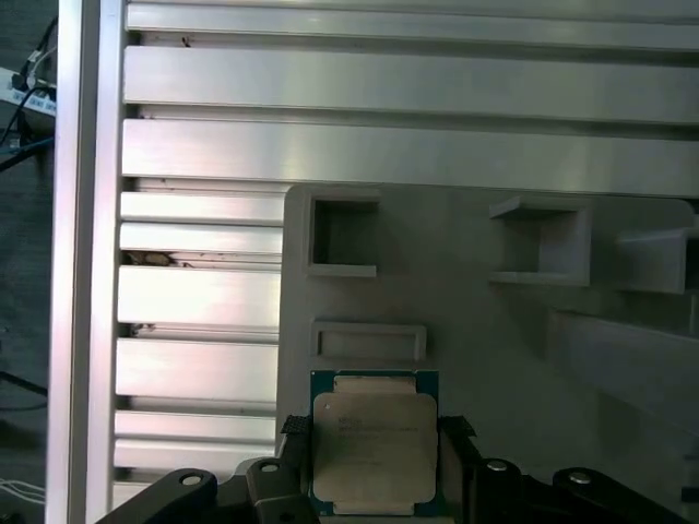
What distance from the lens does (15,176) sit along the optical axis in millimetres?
1053

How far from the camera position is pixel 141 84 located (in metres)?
0.231

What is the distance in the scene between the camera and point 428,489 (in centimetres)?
14.0

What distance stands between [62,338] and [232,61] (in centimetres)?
17.6

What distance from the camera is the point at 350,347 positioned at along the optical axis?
0.702 feet

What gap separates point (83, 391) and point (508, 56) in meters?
0.295

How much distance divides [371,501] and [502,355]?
0.117 m

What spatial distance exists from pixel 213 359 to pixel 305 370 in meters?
0.051

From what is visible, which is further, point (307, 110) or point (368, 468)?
point (307, 110)

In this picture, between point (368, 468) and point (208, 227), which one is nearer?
point (368, 468)

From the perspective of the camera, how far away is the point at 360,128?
231mm

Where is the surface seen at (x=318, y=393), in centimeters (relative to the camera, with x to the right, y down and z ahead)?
(-1.0, 4.3, 14.6)

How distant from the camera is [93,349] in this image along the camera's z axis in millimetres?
232

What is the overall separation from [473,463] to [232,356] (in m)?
0.153

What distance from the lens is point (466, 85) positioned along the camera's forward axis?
0.231m

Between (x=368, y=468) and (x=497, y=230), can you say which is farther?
(x=497, y=230)

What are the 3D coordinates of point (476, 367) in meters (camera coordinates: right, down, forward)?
(0.067, 0.053, 0.227)

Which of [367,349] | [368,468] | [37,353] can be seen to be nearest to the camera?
[368,468]

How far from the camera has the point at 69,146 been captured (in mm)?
230

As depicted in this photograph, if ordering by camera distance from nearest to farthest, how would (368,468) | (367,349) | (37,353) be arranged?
1. (368,468)
2. (367,349)
3. (37,353)

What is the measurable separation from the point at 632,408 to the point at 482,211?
133 millimetres

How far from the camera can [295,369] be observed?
226 millimetres

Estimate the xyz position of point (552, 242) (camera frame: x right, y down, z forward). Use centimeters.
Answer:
(10.0, -1.2, 21.1)
